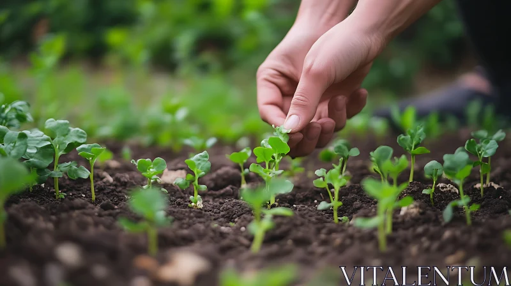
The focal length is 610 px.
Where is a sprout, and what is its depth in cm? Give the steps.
Pixel: (63, 147)
Edges: (62, 120), (63, 196)
Size in pixels = sqrt((63 - 62)^2 + (196 - 120)^2) = 76 px
True size ≈ 7.3 cm
Depth = focal length * true size / size in pixels = 610 * 7.3 / 76 = 58.6 cm
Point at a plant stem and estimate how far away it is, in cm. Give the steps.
Pixel: (382, 231)
Edges: (380, 205), (382, 251)
Size in pixels = sqrt((382 - 380)^2 + (251 - 205)^2) = 46 px
True size ≈ 3.7 cm
Depth = focal length * true size / size in pixels = 610 * 3.7 / 46 = 49.1 cm
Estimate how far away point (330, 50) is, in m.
0.613
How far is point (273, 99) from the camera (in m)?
0.699
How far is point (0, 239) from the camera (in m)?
0.447
